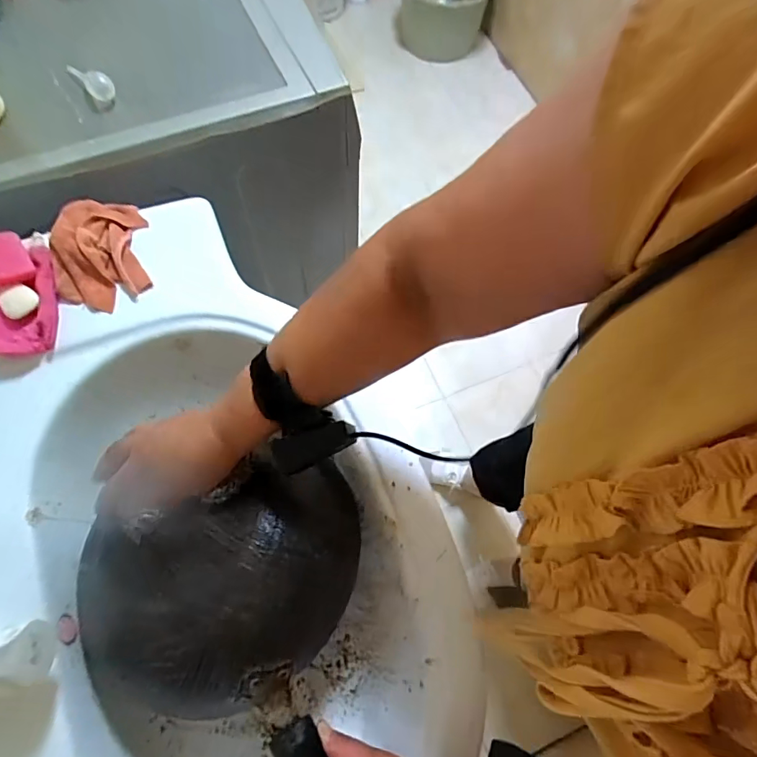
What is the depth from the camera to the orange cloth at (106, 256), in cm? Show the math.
Opposite edges: (96, 201), (96, 312)
Real size parallel to the image plane ≈ 13.0 cm
Size in the image = 312 − 201 = 111 px
Focal length ≈ 470 px
Depth = focal length × real size / size in the image = 470 × 13.0 / 111 = 55.0 cm
